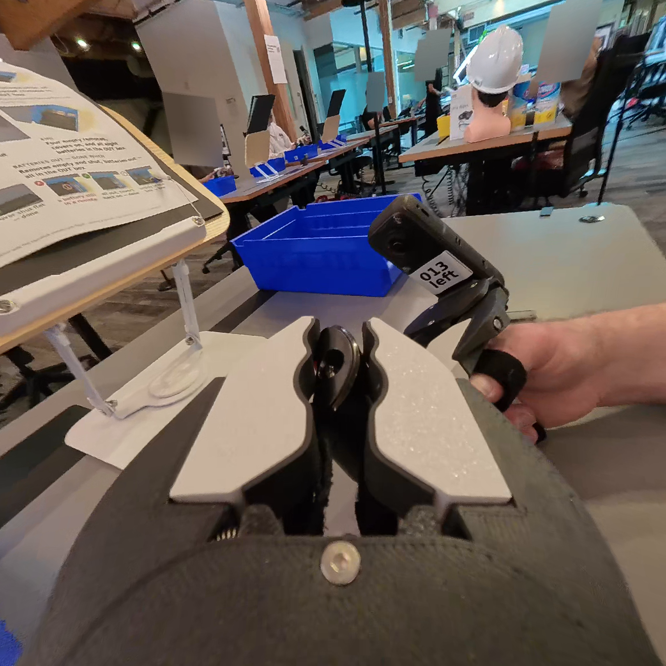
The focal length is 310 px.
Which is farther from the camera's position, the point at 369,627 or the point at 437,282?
the point at 437,282

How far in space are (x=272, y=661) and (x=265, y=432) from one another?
4.2 centimetres

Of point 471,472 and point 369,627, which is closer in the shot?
point 369,627

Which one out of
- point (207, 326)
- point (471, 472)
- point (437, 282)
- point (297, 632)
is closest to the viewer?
point (297, 632)

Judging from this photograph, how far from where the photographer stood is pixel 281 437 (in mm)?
74

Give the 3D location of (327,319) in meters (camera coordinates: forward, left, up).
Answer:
(0.475, 0.007, 0.020)

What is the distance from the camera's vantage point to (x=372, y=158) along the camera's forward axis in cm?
461.5

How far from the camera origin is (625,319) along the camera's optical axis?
212 mm

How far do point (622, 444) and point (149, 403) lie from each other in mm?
469

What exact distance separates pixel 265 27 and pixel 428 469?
16.892 ft

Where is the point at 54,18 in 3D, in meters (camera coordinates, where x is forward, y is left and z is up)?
(4.790, 3.966, 4.480)

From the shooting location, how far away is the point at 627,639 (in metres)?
0.041

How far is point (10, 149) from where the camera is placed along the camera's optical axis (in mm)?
312

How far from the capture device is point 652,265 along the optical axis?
0.405 m

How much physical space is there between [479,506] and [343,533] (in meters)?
0.198

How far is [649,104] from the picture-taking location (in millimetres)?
4632

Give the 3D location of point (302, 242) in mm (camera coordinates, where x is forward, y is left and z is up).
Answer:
(491, 47, 139)

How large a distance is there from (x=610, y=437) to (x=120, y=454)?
0.449m

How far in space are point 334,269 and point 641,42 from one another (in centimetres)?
219.4

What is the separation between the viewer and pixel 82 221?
30.6cm

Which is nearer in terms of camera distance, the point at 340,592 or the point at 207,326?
the point at 340,592

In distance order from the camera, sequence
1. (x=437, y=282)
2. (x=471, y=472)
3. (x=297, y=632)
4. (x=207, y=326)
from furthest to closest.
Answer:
(x=207, y=326), (x=437, y=282), (x=471, y=472), (x=297, y=632)

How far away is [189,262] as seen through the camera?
381.7 centimetres
